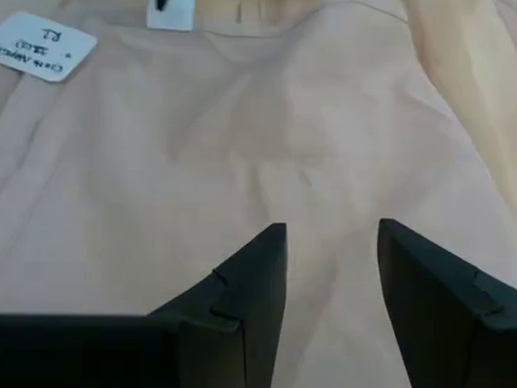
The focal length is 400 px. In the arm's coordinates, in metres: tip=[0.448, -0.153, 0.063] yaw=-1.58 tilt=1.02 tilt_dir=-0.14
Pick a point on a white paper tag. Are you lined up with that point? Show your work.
White paper tag: pixel (33, 45)
Where the gripper would land if it went straight down: (293, 315)
Error right in the image: about -0.145 m
Error up in the image: about 0.131 m
Image right, in the arm's axes = (cos(yaw), sin(yaw)) = (cos(-1.58), sin(-1.58)) = (-0.009, -1.000)
Image up, in the arm's axes = (-sin(yaw), cos(yaw)) = (1.000, -0.009)
Move = error right * image right + error up * image up = -0.145 * (-0.009, -1.000) + 0.131 * (1.000, -0.009) = (0.132, 0.144) m
New position = tip + move = (0.448, -0.153) + (0.132, 0.144) = (0.580, -0.009) m
Length of the move = sqrt(0.132^2 + 0.144^2) = 0.195 m
Lined up (within 0.02 m)? 0.195 >= 0.02, so no
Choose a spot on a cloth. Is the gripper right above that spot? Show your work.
Cloth: pixel (222, 130)
Where the gripper would land if it went straight down: (293, 315)
Error right in the image: about -0.039 m
Error up in the image: about 0.090 m
Image right, in the arm's axes = (cos(yaw), sin(yaw)) = (cos(-1.58), sin(-1.58)) = (-0.009, -1.000)
Image up, in the arm's axes = (-sin(yaw), cos(yaw)) = (1.000, -0.009)
Move = error right * image right + error up * image up = -0.039 * (-0.009, -1.000) + 0.090 * (1.000, -0.009) = (0.090, 0.038) m
New position = tip + move = (0.448, -0.153) + (0.090, 0.038) = (0.538, -0.115) m
Length of the move = sqrt(0.090^2 + 0.038^2) = 0.098 m
Lined up (within 0.02 m)? 0.098 >= 0.02, so no
